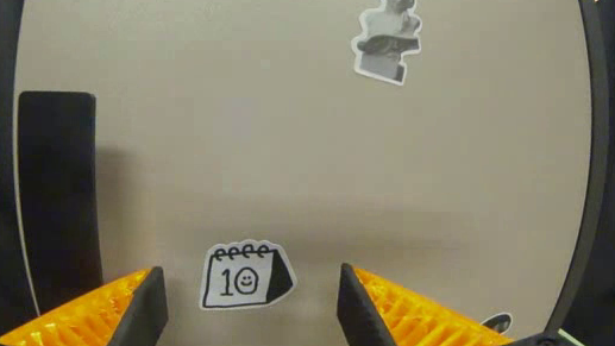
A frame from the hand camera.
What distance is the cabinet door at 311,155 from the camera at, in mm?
160 millimetres or so.
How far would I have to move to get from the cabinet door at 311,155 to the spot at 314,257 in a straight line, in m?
Around 0.052 metres, point to point.
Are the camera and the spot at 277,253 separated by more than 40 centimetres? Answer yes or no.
no
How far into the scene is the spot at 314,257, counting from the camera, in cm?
That's 16.7 centimetres.
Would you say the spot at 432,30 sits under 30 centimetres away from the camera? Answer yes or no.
yes
